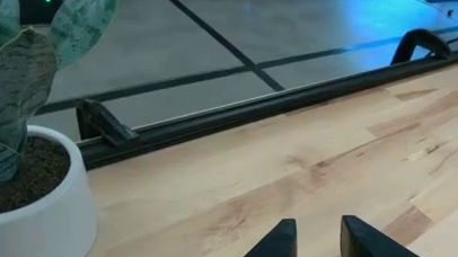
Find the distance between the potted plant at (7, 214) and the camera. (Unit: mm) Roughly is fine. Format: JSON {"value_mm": 211}
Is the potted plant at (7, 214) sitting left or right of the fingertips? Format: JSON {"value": "left"}
